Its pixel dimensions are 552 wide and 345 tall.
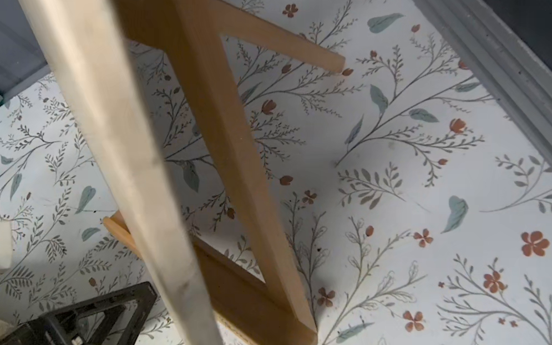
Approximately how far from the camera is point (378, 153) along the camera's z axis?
311mm

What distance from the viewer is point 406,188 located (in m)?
0.29

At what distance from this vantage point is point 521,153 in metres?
0.27

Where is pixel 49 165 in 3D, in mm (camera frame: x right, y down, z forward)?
(-269, -9, 439)

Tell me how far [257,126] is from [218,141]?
0.21m

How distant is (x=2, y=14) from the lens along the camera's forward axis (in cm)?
45.7

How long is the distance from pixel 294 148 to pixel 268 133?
32 mm

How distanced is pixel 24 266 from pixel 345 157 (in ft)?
1.17

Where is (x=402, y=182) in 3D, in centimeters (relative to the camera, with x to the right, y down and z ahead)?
(9.9, 0.7, 29.6)

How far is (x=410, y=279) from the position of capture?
0.27 metres

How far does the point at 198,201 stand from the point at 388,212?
172 mm

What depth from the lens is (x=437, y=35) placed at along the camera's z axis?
0.33 m

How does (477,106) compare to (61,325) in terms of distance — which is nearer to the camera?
(61,325)

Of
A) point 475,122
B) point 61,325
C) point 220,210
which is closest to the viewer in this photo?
point 61,325

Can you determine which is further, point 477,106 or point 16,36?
point 16,36

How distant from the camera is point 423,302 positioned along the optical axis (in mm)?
265

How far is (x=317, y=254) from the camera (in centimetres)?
30.1

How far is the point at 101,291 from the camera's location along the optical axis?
0.36 meters

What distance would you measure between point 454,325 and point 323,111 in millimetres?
188

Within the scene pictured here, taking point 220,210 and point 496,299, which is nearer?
point 496,299

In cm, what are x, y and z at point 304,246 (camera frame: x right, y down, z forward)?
(2.3, 5.6, 30.7)

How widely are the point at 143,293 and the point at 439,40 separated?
1.025 feet

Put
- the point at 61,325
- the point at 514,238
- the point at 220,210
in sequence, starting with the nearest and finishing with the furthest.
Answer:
the point at 61,325 → the point at 514,238 → the point at 220,210
